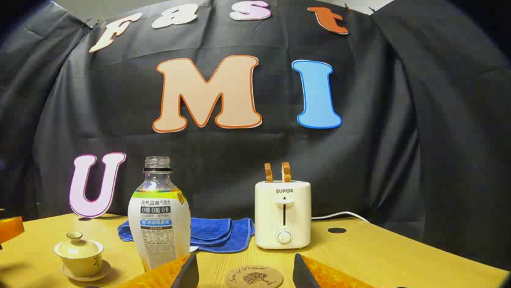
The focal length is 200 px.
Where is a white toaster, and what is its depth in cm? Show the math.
Location: (283, 214)
Edges: (254, 214), (311, 214)
Size in the image = 311 - 254 = 57 px
Actual size ≈ 12.4 cm
Depth = focal length * actual size / size in the image = 200 * 12.4 / 57 = 43.5 cm
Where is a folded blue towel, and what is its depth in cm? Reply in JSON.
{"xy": [213, 233], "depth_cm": 47.9}
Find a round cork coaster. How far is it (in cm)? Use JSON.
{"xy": [254, 279], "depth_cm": 28.1}
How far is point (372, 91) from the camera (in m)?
0.59
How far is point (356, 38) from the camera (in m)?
0.60
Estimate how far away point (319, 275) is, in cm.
10.7
